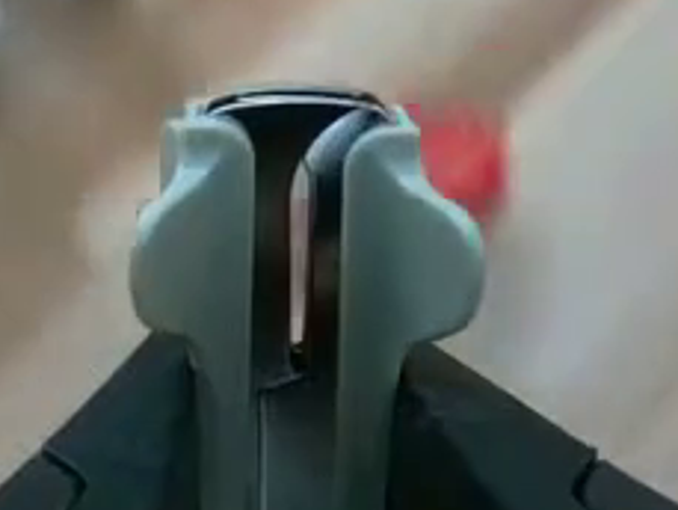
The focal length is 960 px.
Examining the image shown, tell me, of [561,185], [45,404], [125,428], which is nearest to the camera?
[125,428]

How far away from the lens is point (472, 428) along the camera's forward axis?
3.17 inches

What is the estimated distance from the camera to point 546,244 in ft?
0.645

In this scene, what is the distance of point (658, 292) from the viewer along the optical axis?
0.644ft

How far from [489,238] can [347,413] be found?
4.27 inches

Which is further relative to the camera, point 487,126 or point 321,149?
point 487,126

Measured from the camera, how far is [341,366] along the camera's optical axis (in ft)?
0.302

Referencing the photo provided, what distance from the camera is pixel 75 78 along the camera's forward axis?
197 mm

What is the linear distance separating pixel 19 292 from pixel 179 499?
116 millimetres

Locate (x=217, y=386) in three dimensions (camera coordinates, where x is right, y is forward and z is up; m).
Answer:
(-0.012, 0.092, -0.013)

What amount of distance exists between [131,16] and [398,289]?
0.444ft

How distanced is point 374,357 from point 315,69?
0.401ft

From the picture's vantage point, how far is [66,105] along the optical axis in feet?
0.638

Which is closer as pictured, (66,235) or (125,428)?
(125,428)

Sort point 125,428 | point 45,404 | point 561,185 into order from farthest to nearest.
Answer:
point 561,185, point 45,404, point 125,428

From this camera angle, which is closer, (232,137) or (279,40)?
(232,137)

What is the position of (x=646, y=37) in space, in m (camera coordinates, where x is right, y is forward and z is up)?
(0.065, 0.215, 0.047)

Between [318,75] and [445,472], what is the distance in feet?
0.455

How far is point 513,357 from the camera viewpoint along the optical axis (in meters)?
0.188

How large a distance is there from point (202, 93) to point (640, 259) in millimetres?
93

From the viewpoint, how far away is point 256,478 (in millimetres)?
95

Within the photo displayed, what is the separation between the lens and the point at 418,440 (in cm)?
8.2

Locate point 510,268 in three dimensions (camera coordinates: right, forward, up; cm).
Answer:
(3.2, 19.4, -0.2)
